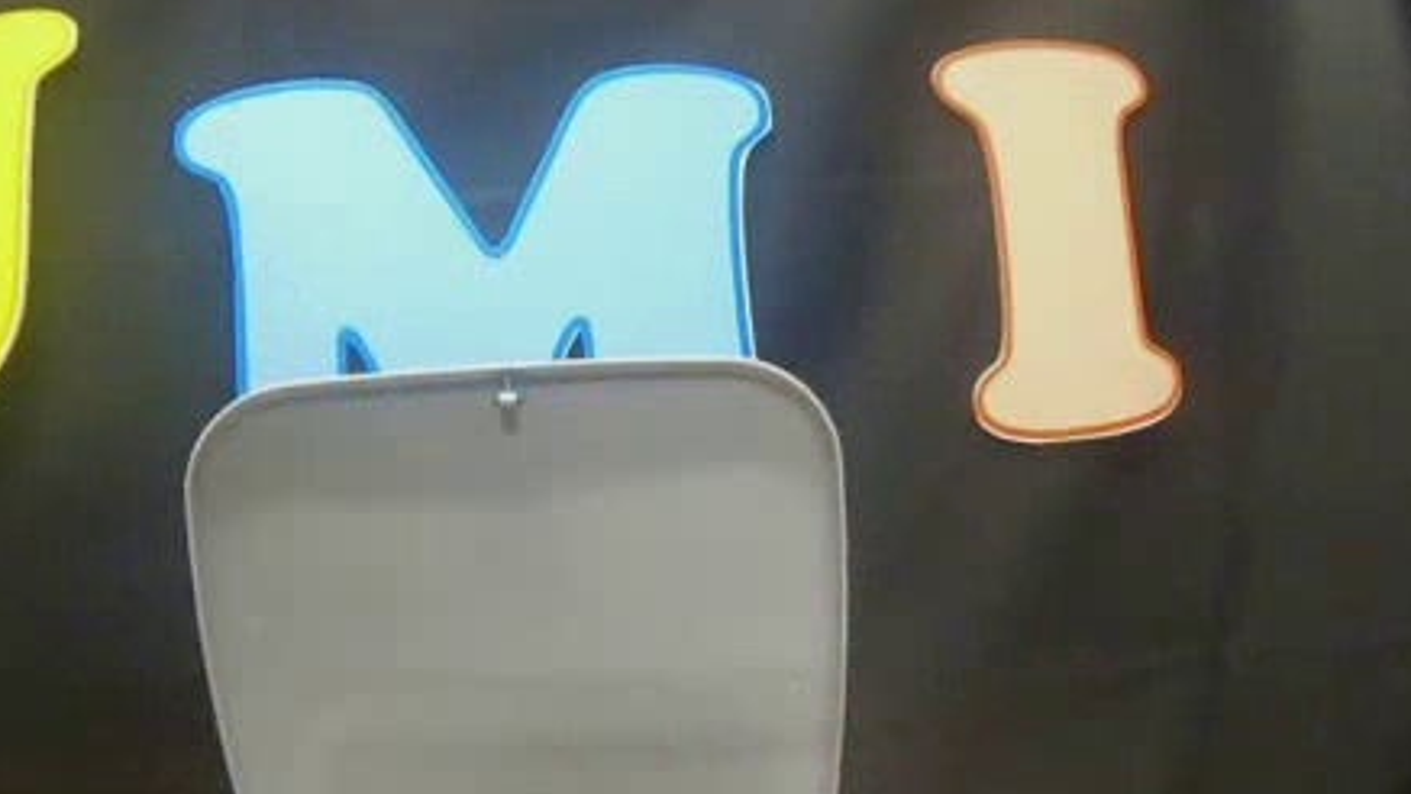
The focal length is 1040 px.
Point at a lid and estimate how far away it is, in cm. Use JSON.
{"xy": [518, 553], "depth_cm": 28.4}
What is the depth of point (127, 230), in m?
0.55
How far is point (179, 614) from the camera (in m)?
0.57
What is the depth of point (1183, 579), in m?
0.63
